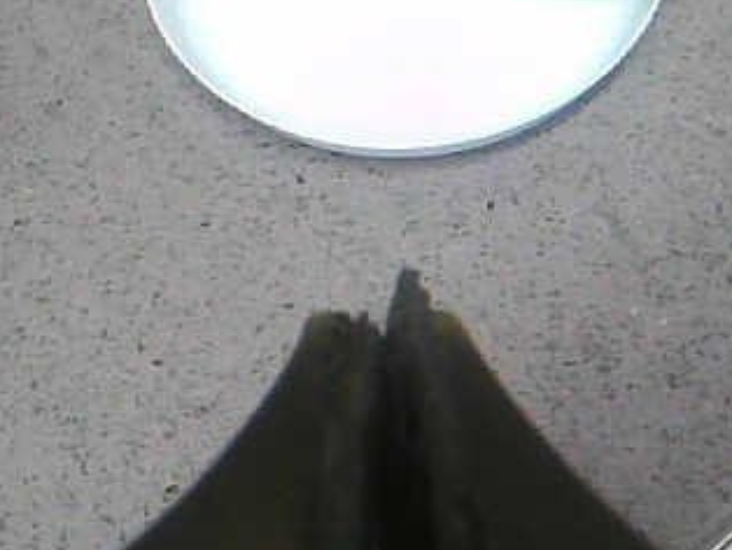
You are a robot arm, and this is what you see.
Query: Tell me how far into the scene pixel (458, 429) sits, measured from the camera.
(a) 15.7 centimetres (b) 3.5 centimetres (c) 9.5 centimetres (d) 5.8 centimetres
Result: (c) 9.5 centimetres
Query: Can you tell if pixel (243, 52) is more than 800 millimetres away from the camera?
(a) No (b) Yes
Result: (a) No
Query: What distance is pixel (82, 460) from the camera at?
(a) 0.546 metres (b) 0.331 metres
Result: (b) 0.331 metres
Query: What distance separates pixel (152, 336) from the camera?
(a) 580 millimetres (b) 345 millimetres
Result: (b) 345 millimetres
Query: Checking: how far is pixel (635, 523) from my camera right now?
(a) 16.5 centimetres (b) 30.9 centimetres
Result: (b) 30.9 centimetres
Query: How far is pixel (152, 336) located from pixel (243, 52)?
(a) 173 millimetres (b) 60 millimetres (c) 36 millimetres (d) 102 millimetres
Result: (d) 102 millimetres
